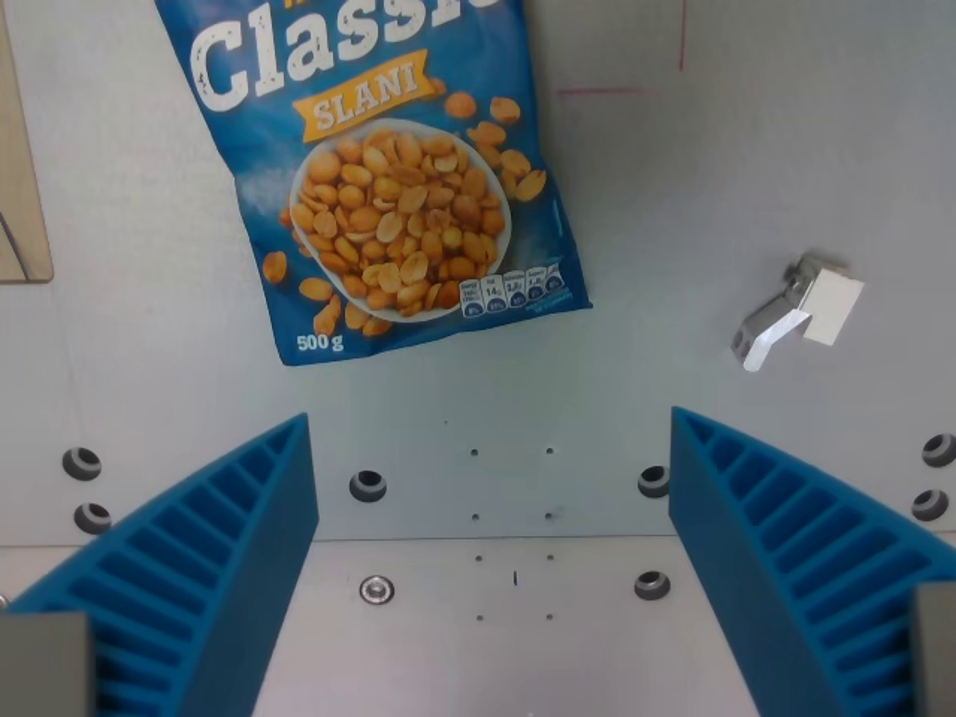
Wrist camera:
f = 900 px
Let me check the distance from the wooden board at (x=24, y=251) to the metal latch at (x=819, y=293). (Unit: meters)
0.338 m
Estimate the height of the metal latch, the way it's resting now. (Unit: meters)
0.019 m
